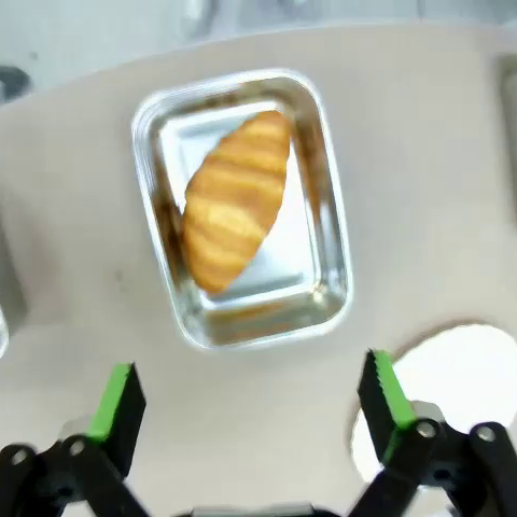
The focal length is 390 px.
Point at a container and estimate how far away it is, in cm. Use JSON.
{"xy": [293, 291], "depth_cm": 32.1}
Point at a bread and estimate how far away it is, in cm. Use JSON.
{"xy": [234, 194], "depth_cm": 26.0}
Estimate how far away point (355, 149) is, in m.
0.298
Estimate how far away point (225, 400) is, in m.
0.351
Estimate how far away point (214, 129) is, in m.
0.289
